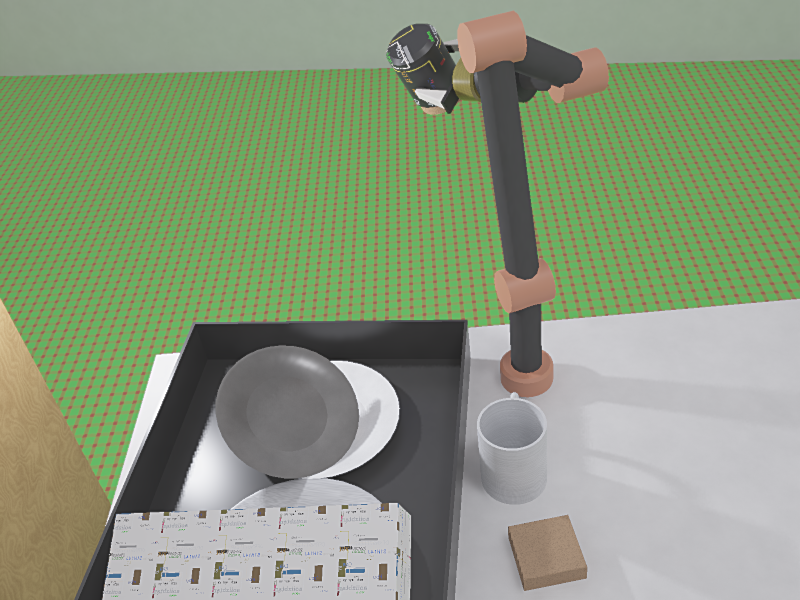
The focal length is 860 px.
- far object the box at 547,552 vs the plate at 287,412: plate
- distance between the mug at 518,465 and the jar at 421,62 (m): 0.545
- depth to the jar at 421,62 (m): 1.159
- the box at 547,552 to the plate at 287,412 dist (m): 0.380
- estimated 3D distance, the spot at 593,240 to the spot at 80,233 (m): 1.703
